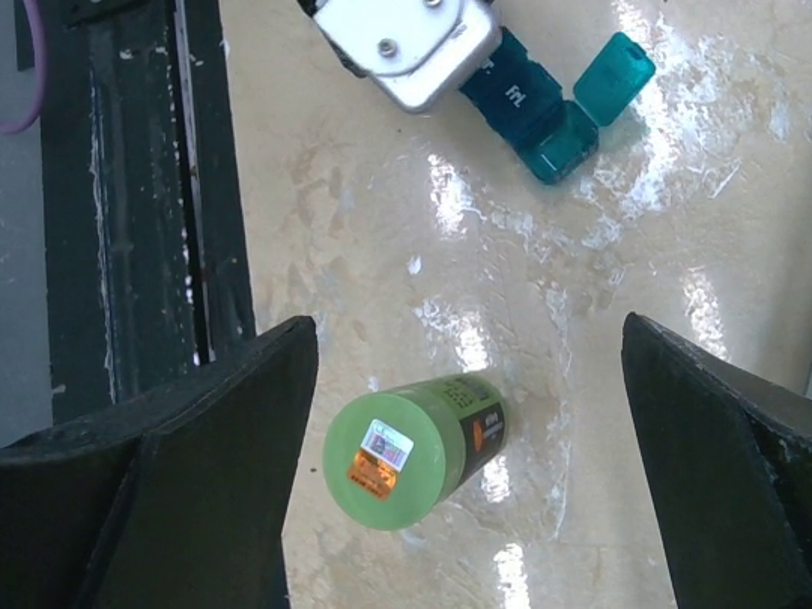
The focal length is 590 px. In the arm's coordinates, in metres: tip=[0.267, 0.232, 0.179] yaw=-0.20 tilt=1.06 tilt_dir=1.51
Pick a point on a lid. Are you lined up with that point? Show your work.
Lid: pixel (382, 457)
Spot straight below the gripper: (550, 341)
Gap right in the image ~ -0.049 m
Gap up in the image ~ -0.044 m
Image right, in the arm's axes = (cos(yaw), sin(yaw)) = (cos(-0.20), sin(-0.20)) = (0.980, -0.199)
Image up, in the arm's axes = (-sin(yaw), cos(yaw)) = (0.199, 0.980)
Move = gap right * image right + gap up * image up = -0.049 * (0.980, -0.199) + (-0.044) * (0.199, 0.980) = (-0.057, -0.033) m
Goal = tip + move = (0.267, 0.232) + (-0.057, -0.033) = (0.210, 0.199) m
Length of the move = sqrt((-0.057)**2 + (-0.033)**2) = 0.066 m
Lined up (within 0.02 m)? 0.066 >= 0.02, so no
